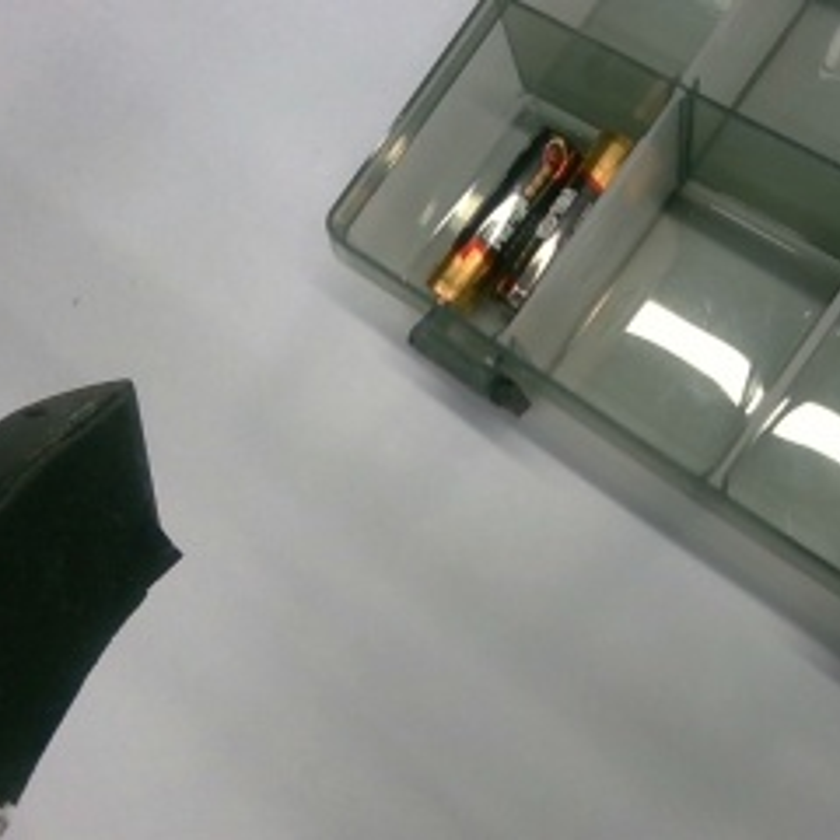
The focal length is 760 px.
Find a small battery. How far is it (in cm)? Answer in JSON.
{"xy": [551, 225], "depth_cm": 18.3}
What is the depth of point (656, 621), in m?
0.176
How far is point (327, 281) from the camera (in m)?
0.211
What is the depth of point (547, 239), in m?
0.183
